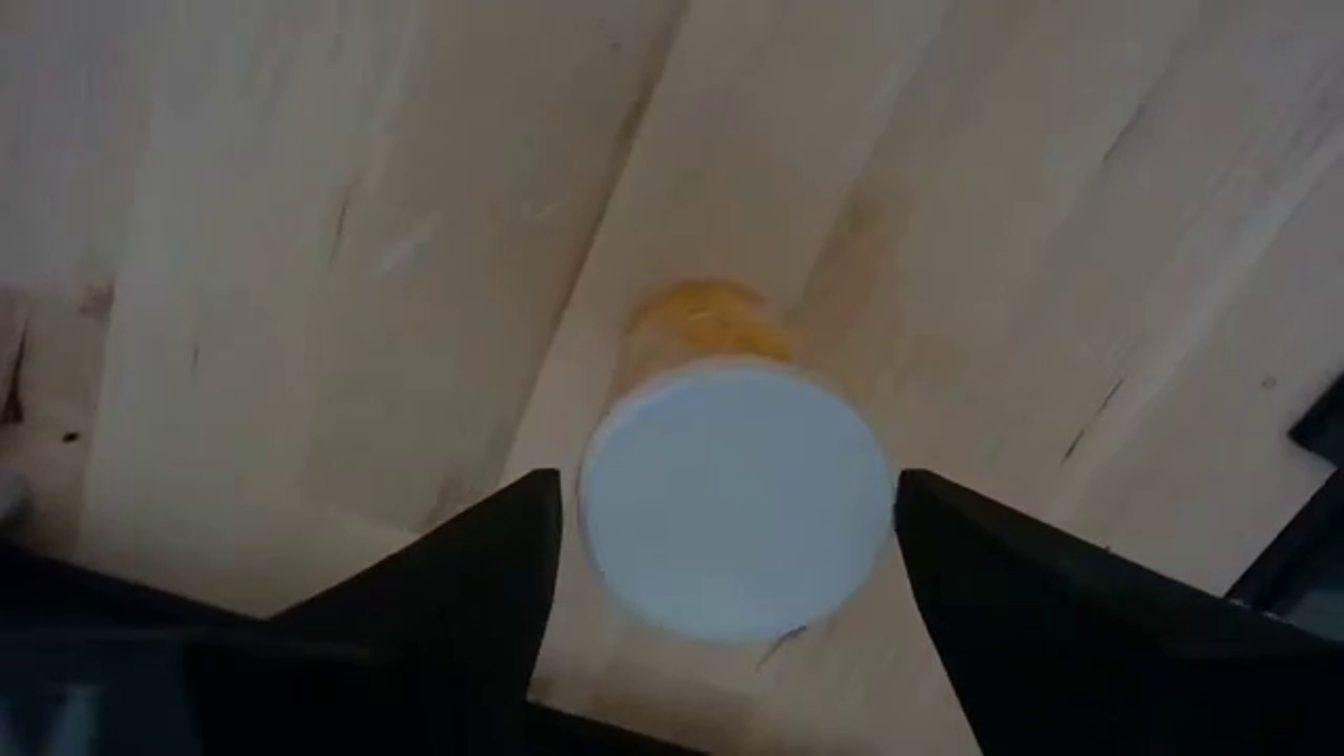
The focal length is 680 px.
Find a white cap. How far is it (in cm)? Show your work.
Position in the image: (736, 479)
Edge pixels: (580, 500), (891, 500)
Span in pixels = 891 - 580 = 311 px
True span ≈ 4.8 cm
Depth = focal length · true span / span in pixels = 680 · 4.8 / 311 = 10.5 cm
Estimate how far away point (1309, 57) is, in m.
0.15
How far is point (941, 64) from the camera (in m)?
0.14
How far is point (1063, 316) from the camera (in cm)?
16.8
